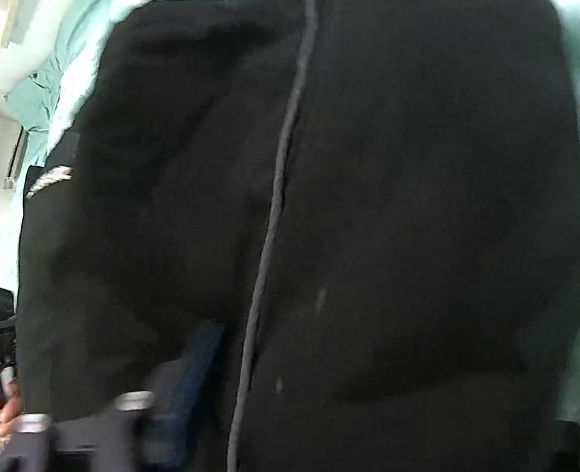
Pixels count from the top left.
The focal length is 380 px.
1. is the surface at (x=59, y=0) closer than 50 inches to the camera
Yes.
2. Depth-wise, which is further back, the surface at (x=572, y=396) or the surface at (x=36, y=71)?
The surface at (x=36, y=71).
3. Of the surface at (x=98, y=224) and the surface at (x=22, y=83), which lies nearer to the camera?
The surface at (x=98, y=224).
4. How much distance lies between the surface at (x=98, y=224) and the surface at (x=22, y=83), point to point?
47.7 inches.
